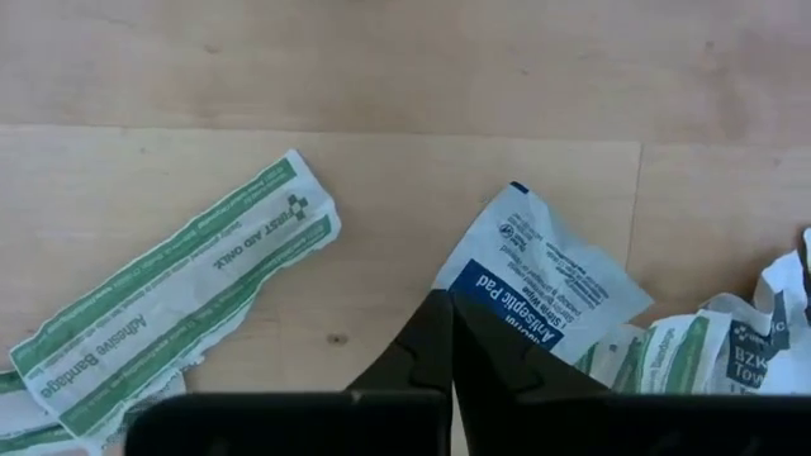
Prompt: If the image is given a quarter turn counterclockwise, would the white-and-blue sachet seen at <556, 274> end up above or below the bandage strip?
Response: Above

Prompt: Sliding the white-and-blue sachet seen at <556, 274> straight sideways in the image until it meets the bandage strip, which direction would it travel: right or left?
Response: Left

